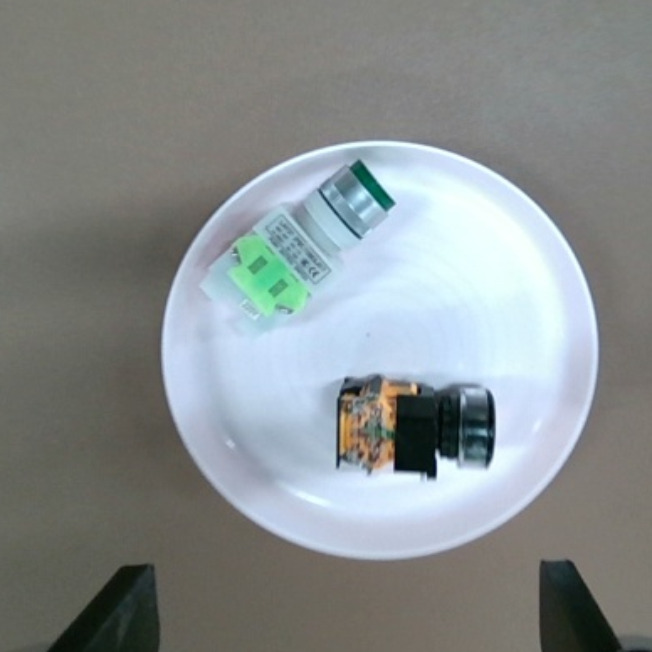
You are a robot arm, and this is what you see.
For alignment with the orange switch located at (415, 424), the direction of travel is right.
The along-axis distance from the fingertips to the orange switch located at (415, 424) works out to 11.5 cm.
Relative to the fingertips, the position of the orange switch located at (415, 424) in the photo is higher.
